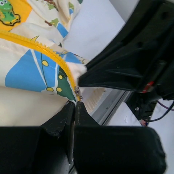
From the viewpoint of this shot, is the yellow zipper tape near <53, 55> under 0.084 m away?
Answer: no
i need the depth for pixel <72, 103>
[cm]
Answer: 13.1 cm from the camera.
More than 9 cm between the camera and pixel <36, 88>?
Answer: yes
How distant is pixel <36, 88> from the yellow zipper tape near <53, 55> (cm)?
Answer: My estimate is 3.6 cm.
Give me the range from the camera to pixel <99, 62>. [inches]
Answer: The camera is 6.4 in from pixel <99, 62>.
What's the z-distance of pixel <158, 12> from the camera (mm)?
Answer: Its depth is about 141 mm.
